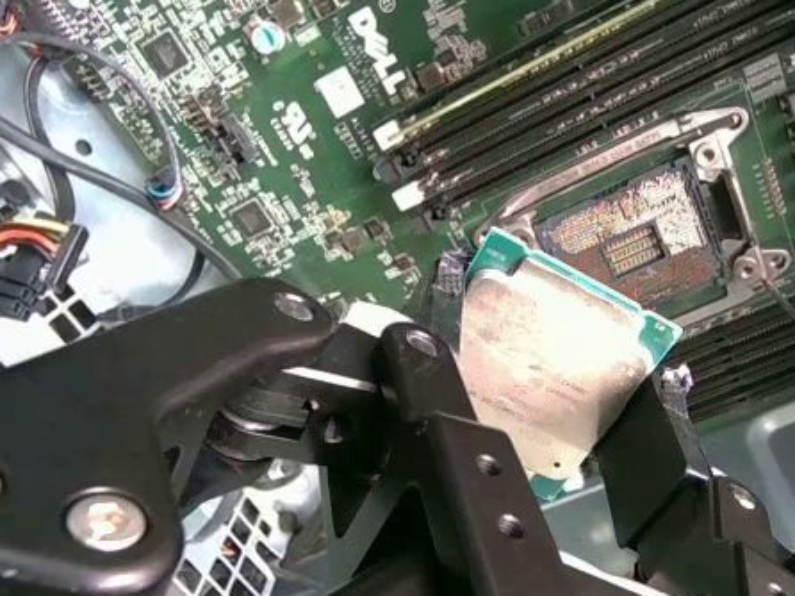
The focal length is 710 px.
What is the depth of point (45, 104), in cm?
25.0
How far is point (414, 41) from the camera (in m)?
0.228
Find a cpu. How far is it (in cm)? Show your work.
Pixel: (553, 366)
Endpoints: (462, 298), (617, 417)
Size in the image = √((617 − 462)² + (417 − 298)²) = 195 px
Physical size ≈ 4.1 cm
Depth = focal length × physical size ÷ size in the image = 710 × 4.1 ÷ 195 = 14.9 cm
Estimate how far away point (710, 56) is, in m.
0.226
